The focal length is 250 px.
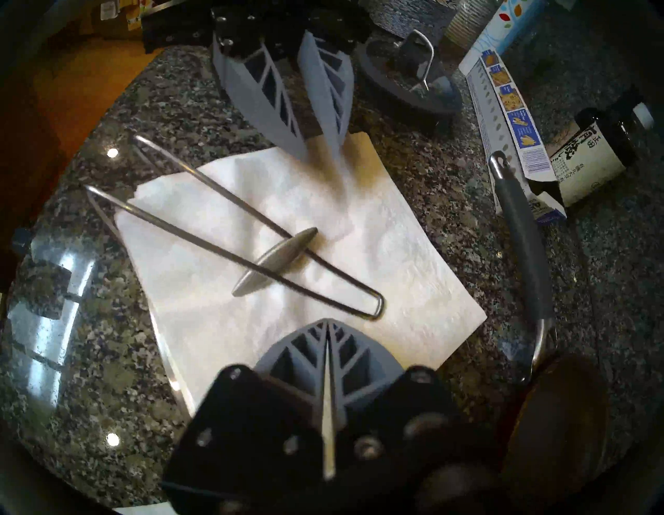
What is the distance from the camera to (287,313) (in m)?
0.127

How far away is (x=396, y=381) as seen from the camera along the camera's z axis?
2.76 inches

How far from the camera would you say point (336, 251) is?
0.152m

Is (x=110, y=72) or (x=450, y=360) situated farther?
(x=110, y=72)

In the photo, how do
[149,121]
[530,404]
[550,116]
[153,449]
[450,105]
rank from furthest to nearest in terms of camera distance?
[550,116], [450,105], [149,121], [530,404], [153,449]

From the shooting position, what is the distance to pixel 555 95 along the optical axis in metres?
0.371

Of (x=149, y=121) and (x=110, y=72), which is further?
(x=110, y=72)

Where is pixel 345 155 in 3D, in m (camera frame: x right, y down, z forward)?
(0.013, -0.072, 0.178)

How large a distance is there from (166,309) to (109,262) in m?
0.085

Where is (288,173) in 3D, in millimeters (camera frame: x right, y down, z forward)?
(-25, -52, 159)

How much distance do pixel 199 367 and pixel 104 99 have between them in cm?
197.0

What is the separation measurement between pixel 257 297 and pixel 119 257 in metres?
0.112

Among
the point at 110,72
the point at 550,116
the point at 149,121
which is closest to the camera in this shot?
the point at 149,121

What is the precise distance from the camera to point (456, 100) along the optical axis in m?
0.292

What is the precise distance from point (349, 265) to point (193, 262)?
0.086m

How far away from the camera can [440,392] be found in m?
0.065

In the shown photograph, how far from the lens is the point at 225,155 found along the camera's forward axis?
208mm

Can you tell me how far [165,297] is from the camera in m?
0.114

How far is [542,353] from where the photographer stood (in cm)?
17.3

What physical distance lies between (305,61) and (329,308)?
157mm

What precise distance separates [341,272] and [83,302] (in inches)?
6.64

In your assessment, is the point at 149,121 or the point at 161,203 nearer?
the point at 161,203

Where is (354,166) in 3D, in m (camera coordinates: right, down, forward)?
(0.019, -0.063, 0.177)
